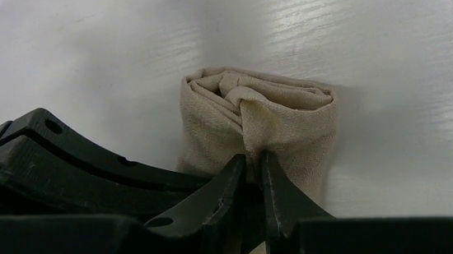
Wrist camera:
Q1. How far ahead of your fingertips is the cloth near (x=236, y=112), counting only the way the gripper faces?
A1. About 17mm.

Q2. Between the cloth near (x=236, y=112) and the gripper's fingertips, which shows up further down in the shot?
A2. The gripper's fingertips.

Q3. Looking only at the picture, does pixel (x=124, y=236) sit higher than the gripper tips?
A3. No.

